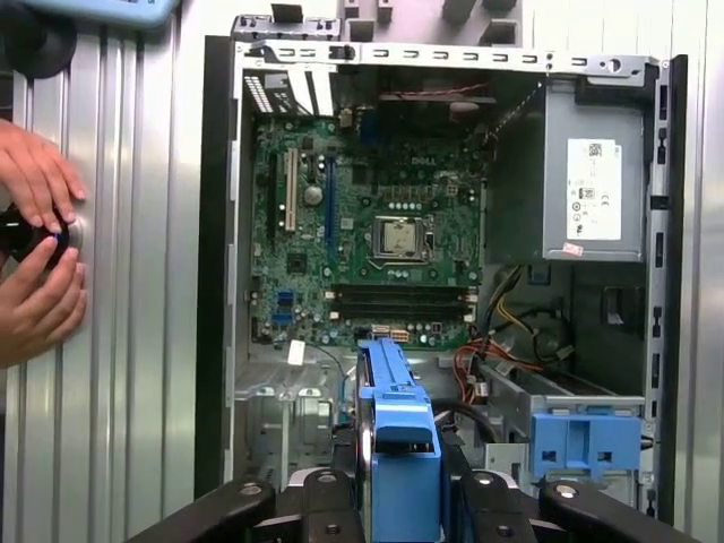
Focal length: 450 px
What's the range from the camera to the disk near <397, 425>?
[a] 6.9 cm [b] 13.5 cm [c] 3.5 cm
b
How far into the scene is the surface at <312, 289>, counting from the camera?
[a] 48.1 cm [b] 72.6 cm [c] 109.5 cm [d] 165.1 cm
a
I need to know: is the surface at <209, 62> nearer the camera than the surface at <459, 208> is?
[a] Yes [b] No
a
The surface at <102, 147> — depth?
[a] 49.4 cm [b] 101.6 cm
a
